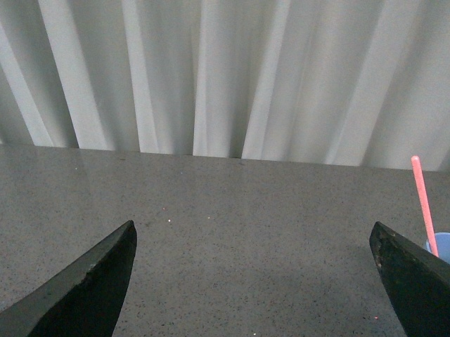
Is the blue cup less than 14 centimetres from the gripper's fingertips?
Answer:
no
